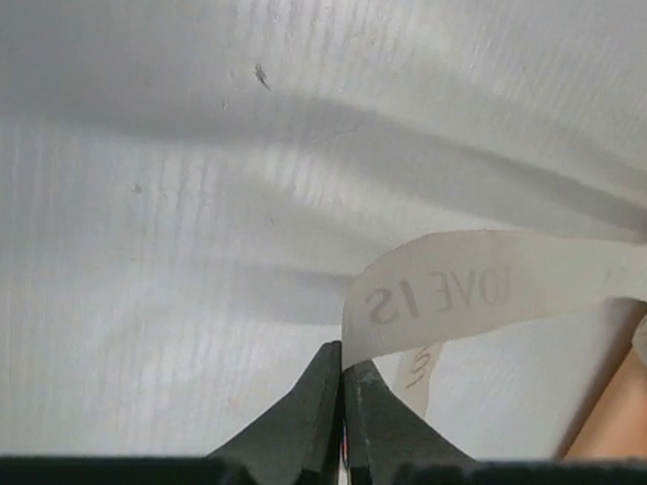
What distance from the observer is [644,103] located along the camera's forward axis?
215 mm

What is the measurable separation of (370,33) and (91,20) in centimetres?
7.6

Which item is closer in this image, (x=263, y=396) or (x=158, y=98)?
(x=158, y=98)

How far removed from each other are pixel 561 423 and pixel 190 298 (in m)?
0.232

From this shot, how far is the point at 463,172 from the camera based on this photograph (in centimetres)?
21.0

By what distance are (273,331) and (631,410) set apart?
20.1 cm

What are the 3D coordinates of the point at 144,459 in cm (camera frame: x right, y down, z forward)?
(-1.0, 1.3, 3.4)

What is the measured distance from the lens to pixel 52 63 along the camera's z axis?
0.157 meters

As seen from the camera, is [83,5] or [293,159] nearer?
[83,5]

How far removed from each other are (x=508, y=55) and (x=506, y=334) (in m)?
0.129

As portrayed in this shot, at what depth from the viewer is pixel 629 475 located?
0.101ft

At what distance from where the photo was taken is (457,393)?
0.278 m

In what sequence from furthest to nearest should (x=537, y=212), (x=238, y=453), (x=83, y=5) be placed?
(x=537, y=212) > (x=83, y=5) > (x=238, y=453)

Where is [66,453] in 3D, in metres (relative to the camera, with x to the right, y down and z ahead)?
(-0.102, 0.084, 0.229)

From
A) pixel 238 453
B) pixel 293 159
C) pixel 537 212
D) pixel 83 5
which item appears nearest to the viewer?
pixel 238 453

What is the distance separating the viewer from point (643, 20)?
196 millimetres

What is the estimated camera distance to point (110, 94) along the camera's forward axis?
0.164 meters

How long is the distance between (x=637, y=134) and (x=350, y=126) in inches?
4.61

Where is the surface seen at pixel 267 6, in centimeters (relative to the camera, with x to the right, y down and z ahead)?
(-1.5, -6.4, 16.3)

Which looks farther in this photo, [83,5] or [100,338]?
[100,338]

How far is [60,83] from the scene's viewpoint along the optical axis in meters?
0.160

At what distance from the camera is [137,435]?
234mm

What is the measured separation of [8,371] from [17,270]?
0.139 feet
